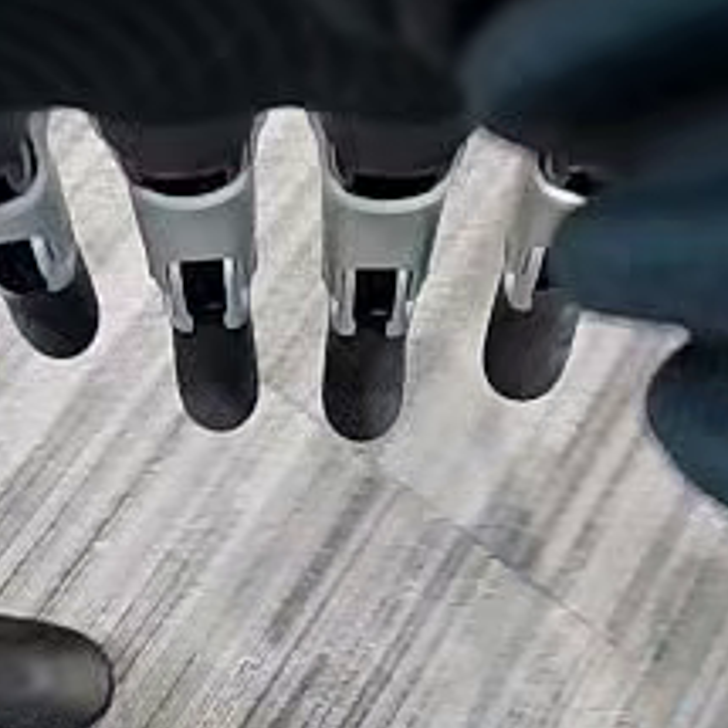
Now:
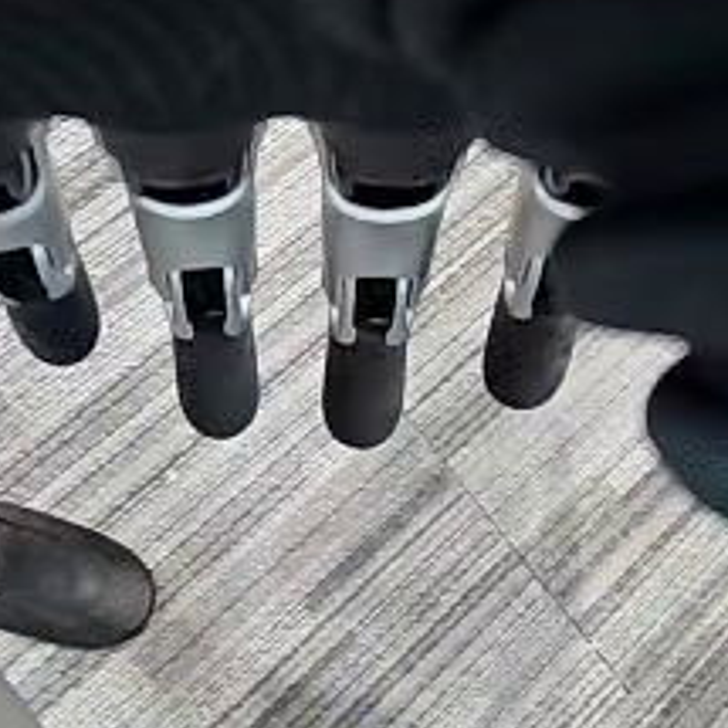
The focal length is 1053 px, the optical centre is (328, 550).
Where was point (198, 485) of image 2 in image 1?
[131, 548]
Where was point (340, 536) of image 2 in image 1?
[287, 562]
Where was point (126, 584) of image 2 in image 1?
[79, 666]
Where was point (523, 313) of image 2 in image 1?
on the gripper
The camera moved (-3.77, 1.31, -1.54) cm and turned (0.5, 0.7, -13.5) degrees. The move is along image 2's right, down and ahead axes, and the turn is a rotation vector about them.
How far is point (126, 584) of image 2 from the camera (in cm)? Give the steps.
Same point in image 1: (79, 666)
Lens distortion: small
Without the rotation = (79, 666) rotated by (-0.5, -0.7, 13.5) degrees = (44, 612)
Parallax in x = 44 − 126 = -82 px
Pixels from centre = 44 − 328 = -284 px
Depth = (focal length × move right − pixels from centre × move ahead) ÷ parallax = (1053 × (-3.77) − (-284) × (-1.54)) ÷ (-82) = (-3969.81 − 437.36) ÷ (-82) = -4407.17 ÷ (-82) = 53.7 cm
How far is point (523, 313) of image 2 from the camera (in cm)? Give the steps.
Same point in image 1: it moves with the camera, so can't triangulate
Depth by eye ≈ 16.9 cm
